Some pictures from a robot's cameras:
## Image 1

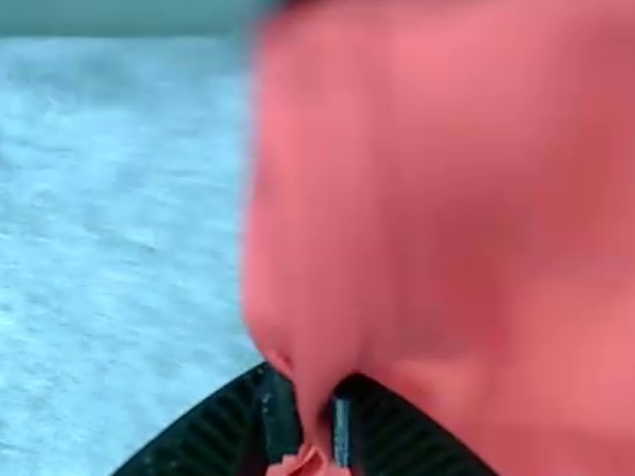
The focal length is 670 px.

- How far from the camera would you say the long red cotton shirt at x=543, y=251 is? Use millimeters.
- The long red cotton shirt at x=543, y=251 appears at a camera distance of 145 mm.
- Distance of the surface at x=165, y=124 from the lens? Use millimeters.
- From the lens, the surface at x=165, y=124 is about 140 mm away.
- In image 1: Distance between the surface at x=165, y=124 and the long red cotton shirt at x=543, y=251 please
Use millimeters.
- The actual distance between the surface at x=165, y=124 and the long red cotton shirt at x=543, y=251 is close to 85 mm.
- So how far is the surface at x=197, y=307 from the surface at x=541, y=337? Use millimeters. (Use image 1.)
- distance from the surface at x=197, y=307 to the surface at x=541, y=337 is roughly 82 mm
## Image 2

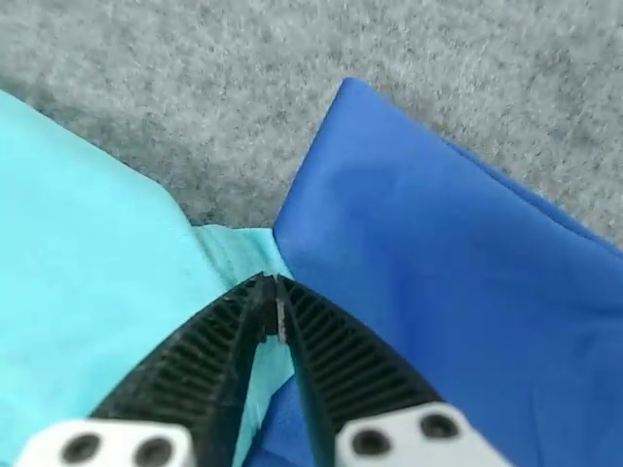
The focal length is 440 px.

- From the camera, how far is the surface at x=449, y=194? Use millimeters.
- The distance from the camera to the surface at x=449, y=194 comes out to 139 mm.
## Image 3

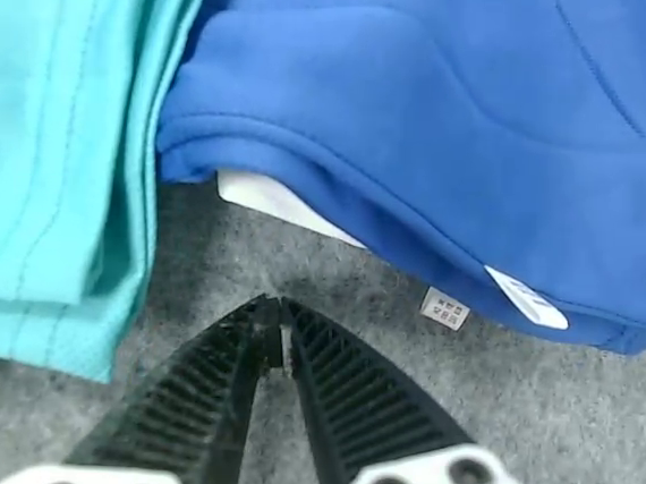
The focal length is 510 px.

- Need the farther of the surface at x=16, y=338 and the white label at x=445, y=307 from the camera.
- Comparing how far the surface at x=16, y=338 and the white label at x=445, y=307 are from the camera, the farther is the white label at x=445, y=307.
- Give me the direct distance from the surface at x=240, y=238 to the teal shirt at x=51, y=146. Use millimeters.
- A straight line from the surface at x=240, y=238 to the teal shirt at x=51, y=146 would be 55 mm long.
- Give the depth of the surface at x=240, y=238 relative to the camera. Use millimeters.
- In camera coordinates, the surface at x=240, y=238 has a depth of 153 mm.
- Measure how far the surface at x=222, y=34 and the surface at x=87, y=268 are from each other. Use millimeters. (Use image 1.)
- The distance from the surface at x=222, y=34 to the surface at x=87, y=268 is 62 mm.
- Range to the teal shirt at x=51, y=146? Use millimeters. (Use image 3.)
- From where the picture was taken, the teal shirt at x=51, y=146 is about 122 mm away.
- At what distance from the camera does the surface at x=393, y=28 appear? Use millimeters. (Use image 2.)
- The distance between the lens and the surface at x=393, y=28 is 152 mm.
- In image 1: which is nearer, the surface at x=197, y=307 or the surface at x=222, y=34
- Comparing how far the surface at x=197, y=307 and the surface at x=222, y=34 are from the camera, the nearer is the surface at x=222, y=34.
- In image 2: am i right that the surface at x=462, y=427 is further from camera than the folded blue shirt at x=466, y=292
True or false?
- false
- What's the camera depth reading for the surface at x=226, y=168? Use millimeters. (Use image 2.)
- Relative to the camera, the surface at x=226, y=168 sits at a depth of 154 mm.
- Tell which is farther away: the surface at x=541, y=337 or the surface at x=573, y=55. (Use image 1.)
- Seen from the camera, of the surface at x=541, y=337 and the surface at x=573, y=55 the further one is the surface at x=541, y=337.
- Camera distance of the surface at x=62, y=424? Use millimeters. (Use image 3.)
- The camera is separated from the surface at x=62, y=424 by 133 mm.
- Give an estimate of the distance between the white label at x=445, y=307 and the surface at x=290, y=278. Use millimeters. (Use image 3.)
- The real-world distance between the white label at x=445, y=307 and the surface at x=290, y=278 is approximately 52 mm.
